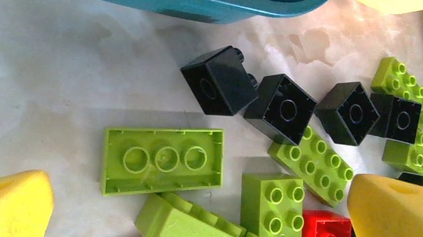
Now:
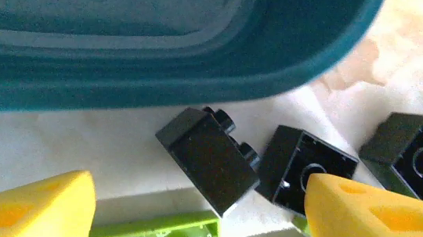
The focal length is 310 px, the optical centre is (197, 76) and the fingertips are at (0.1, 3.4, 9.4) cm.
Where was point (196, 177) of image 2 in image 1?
[219, 84]
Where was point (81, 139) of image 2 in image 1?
[129, 63]
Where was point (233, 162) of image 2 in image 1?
[243, 79]
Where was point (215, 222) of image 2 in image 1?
[221, 132]
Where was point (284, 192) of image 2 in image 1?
[270, 114]
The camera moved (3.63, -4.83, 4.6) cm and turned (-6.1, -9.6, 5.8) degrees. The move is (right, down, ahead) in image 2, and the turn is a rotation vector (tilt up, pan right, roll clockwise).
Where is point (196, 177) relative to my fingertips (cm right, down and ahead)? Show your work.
Match in image 1: (219, 84)
Lens distortion: small
With the camera's turn undone = (219, 84) rotated by (6.1, 9.6, -5.8) degrees = (271, 46)
Shift in y = 46 - 177 = -131 px
Pixels from centre = 46 - 76 = -30 px
Depth = (focal length · move down - pixels from centre · move ahead) / shift = (310 · (-4.83) - (-30) · 4.6) / (-131) = (-1497.3 - (-138)) / (-131) = -1359.3 / (-131) = 10.4 cm
Right of the camera = (x - centre x) · depth / focal length = (196 - 197) · 10.4 / 310 = 0.0 cm
Down from the camera = (y - centre y) · depth / focal length = (177 - 76) · 10.4 / 310 = 3.4 cm
From the fingertips = (right, down, depth) - fingertips = (0.0, 3.4, 10.4) - (0.1, 3.4, 9.4) = (-0.1, 0.0, 1.0) cm
Between the fingers? maybe
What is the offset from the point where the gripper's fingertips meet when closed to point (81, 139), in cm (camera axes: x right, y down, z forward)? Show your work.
Match in image 1: (129, 63)
Lens distortion: small
With the camera's turn undone = (129, 63) rotated by (6.1, 9.6, -5.8) degrees = (179, 35)
Shift in y = 35 - 139 = -104 px
Pixels from centre = 35 - 76 = -41 px
Depth = (focal length · move down - pixels from centre · move ahead) / shift = (310 · (-4.83) - (-41) · 4.6) / (-104) = (-1497.3 - (-188.6)) / (-104) = -1308.7 / (-104) = 12.6 cm
Right of the camera = (x - centre x) · depth / focal length = (81 - 197) · 12.6 / 310 = -4.7 cm
Down from the camera = (y - centre y) · depth / focal length = (139 - 76) · 12.6 / 310 = 2.6 cm
From the fingertips = (right, down, depth) - fingertips = (-4.7, 2.6, 12.6) - (0.1, 3.4, 9.4) = (-4.8, -0.8, 3.2) cm
Between the fingers? no
